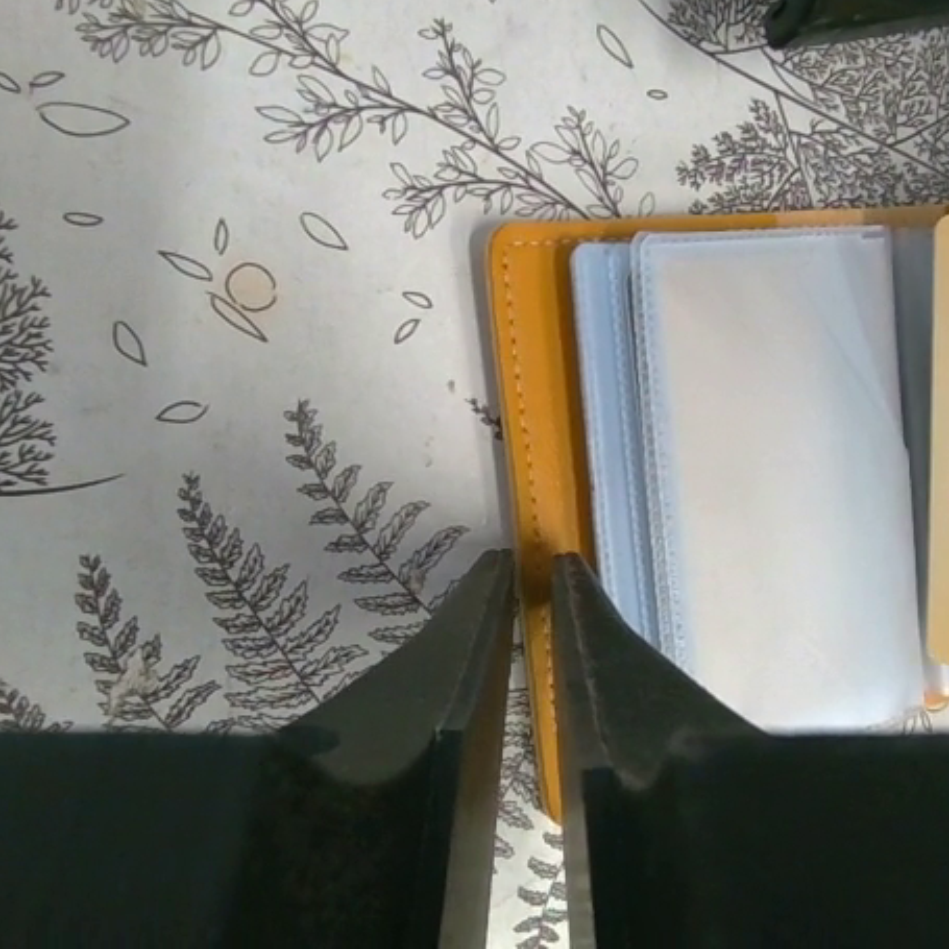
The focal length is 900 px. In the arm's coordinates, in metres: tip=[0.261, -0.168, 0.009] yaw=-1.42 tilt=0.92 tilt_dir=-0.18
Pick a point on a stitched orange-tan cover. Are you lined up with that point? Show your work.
Stitched orange-tan cover: pixel (532, 245)
Going straight down, the gripper lands at: (529, 568)
Gap right in the image ≈ 0.000 m
Gap up in the image ≈ 0.054 m
Image right, in the arm's axes = (cos(yaw), sin(yaw)) = (cos(-1.42), sin(-1.42)) = (0.150, -0.989)
Image up, in the arm's axes = (-sin(yaw), cos(yaw)) = (0.989, 0.150)
Move = gap right × image right + gap up × image up = 0.000 × (0.150, -0.989) + 0.054 × (0.989, 0.150) = (0.053, 0.008) m
Target = tip + move = (0.261, -0.168) + (0.053, 0.008) = (0.314, -0.160) m
Length of the move = √(0.053² + 0.008²) = 0.054 m
Lined up (within 0.02 m)? 0.054 ≥ 0.02, so no
